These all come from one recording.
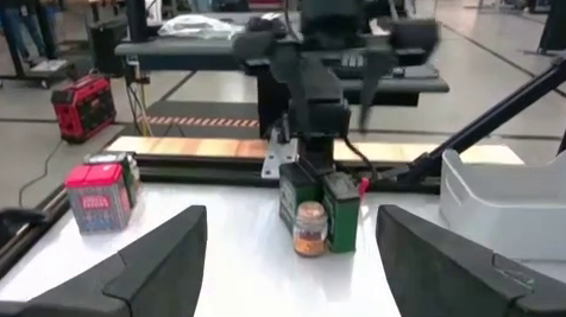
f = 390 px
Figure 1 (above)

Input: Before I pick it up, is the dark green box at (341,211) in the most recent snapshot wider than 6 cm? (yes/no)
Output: No
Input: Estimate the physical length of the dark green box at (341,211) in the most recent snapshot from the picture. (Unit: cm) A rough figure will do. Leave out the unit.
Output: 10
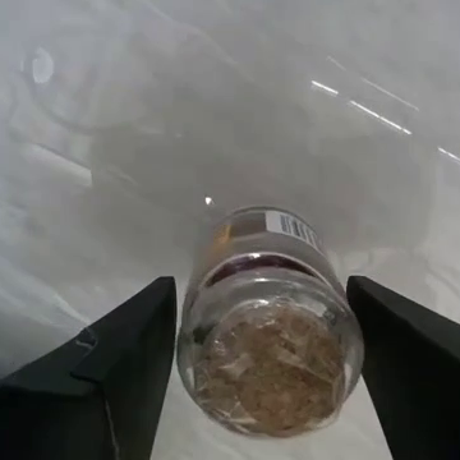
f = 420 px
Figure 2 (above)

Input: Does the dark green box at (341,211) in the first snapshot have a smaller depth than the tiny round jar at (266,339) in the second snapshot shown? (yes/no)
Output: No
